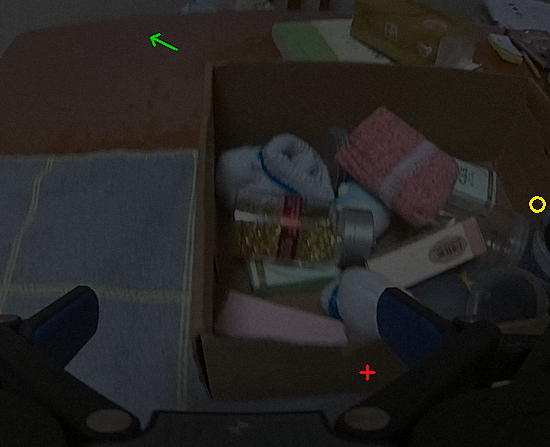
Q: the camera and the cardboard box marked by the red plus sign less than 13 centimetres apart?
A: no
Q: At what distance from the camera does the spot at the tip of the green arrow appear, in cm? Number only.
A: 54.3
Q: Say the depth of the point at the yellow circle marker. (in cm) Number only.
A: 34.3
